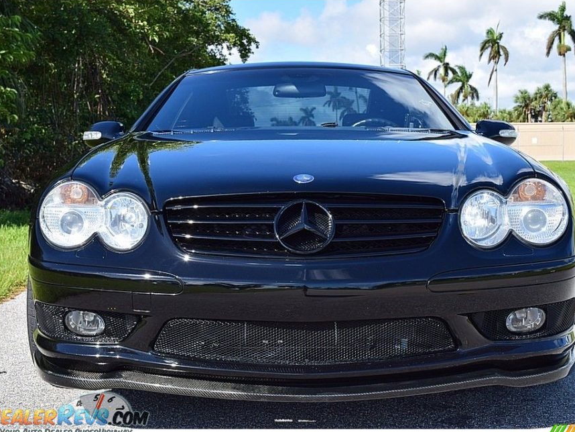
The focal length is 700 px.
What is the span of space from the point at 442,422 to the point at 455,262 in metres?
0.70

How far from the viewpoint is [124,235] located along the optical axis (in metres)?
2.43

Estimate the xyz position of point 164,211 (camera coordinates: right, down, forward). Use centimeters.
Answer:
(-43, -2, 245)

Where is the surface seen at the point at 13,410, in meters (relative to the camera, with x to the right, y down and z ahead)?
(-1.10, 0.78, 2.83)

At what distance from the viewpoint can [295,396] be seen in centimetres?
230

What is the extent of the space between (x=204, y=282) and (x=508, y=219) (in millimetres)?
1092

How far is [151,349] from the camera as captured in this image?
2390 millimetres

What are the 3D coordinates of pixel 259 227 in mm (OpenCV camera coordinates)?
(-98, 38, 2412)

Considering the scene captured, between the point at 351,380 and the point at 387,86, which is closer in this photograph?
the point at 351,380

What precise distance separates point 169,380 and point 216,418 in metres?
0.42

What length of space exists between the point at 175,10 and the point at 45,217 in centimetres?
1801

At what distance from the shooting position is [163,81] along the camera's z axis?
68.0ft

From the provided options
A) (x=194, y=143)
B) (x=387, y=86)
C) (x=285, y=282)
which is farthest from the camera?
(x=387, y=86)

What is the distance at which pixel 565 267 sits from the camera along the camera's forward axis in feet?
8.12

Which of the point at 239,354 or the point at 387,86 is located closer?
the point at 239,354

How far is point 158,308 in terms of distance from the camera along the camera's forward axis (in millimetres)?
2338

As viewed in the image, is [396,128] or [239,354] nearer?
[239,354]

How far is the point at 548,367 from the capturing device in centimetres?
248

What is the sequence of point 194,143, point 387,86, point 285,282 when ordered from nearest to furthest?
point 285,282 → point 194,143 → point 387,86

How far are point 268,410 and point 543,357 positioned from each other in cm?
106

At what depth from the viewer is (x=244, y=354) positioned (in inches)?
93.3

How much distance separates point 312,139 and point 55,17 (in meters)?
11.7

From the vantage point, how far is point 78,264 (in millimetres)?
2409
